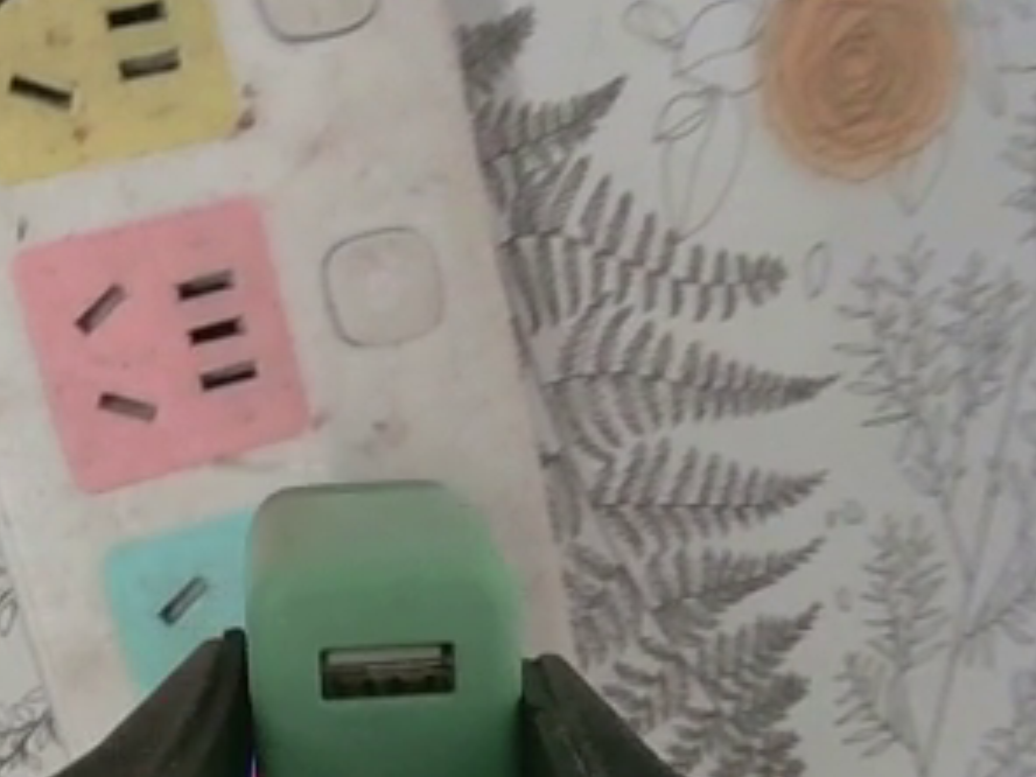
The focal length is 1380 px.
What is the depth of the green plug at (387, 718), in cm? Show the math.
Real size: about 2.5 cm
Edges: (252, 727), (521, 710)
Size in pixels = sqrt((521 - 252)^2 + (727 - 710)^2) = 270 px
Distance = focal length * real size / size in pixels = 1380 * 2.5 / 270 = 12.8 cm
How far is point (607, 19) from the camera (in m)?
0.224
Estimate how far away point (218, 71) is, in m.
0.179
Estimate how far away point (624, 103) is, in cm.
22.8
